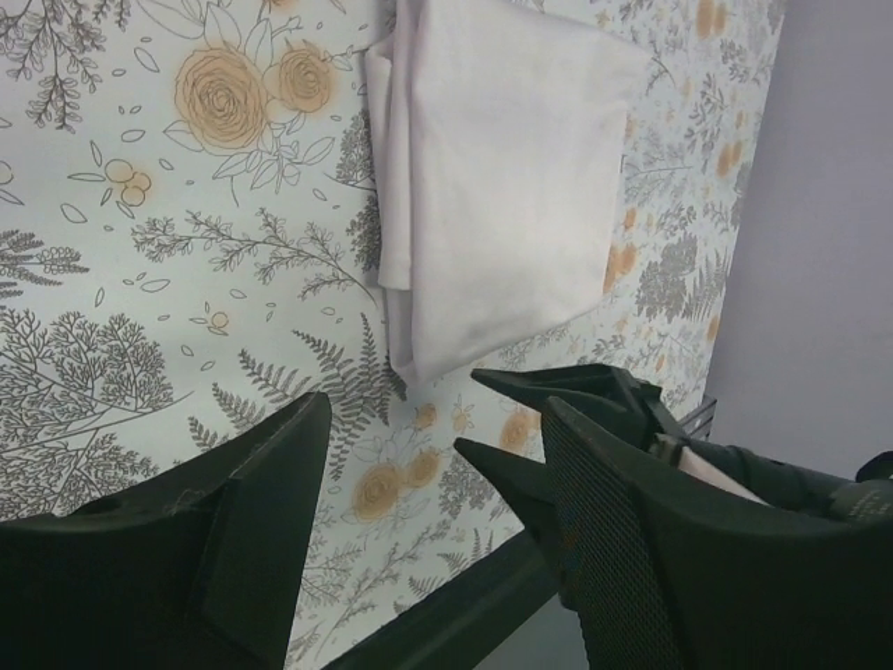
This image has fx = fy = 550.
Horizontally, the cloth at pixel <500, 98> is offset from the gripper to the right.
The remaining forward travel before the fingers are even with the cloth at pixel <500, 98> is 9 in.
